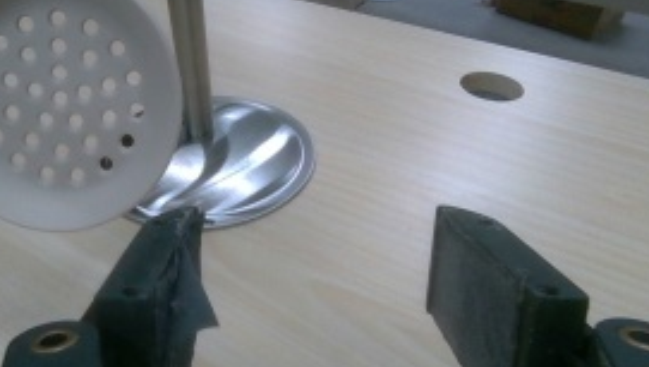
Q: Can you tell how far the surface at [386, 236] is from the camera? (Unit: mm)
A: 307 millimetres
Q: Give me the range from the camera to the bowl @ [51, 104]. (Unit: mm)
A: 192 millimetres
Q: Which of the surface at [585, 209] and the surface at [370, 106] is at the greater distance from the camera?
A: The surface at [370, 106]
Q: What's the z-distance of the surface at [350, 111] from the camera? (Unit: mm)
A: 408 millimetres
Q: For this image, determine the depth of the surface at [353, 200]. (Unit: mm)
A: 328 millimetres
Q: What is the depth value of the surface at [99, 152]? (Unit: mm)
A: 198 millimetres
